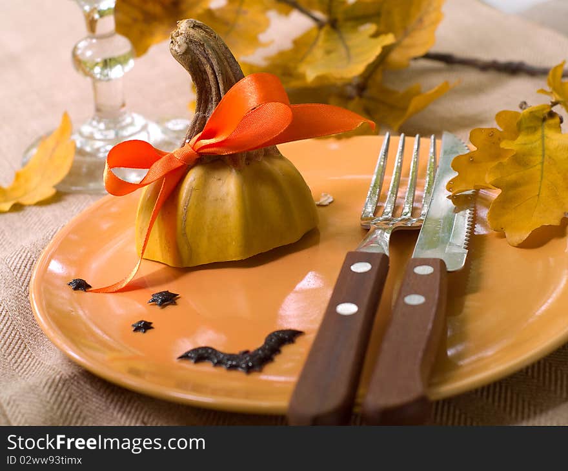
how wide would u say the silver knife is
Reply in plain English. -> Side to side, the width of the silver knife is about 20 mm.
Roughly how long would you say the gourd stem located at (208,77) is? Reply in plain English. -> Measured end to end, the gourd stem located at (208,77) is approximately 75 mm.
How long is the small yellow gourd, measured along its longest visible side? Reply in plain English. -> The real-world length of the small yellow gourd comes to approximately 115 mm.
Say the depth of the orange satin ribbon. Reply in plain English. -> Looking through the camera, the orange satin ribbon is about 562 mm away.
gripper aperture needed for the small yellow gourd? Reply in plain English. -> The small yellow gourd measures 75 mm across.
